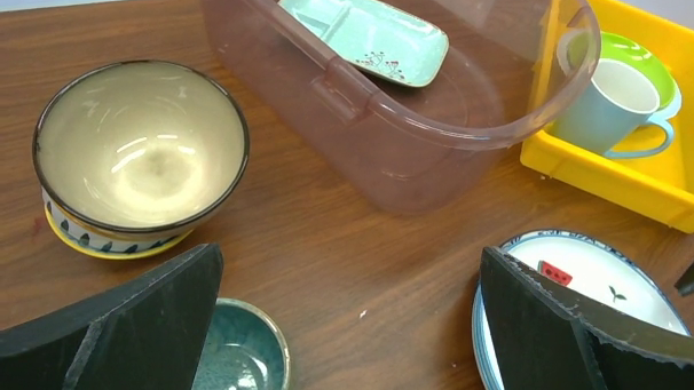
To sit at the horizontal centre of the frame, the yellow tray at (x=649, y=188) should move left.
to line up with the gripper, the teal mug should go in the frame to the left.
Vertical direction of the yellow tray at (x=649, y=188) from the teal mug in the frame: down
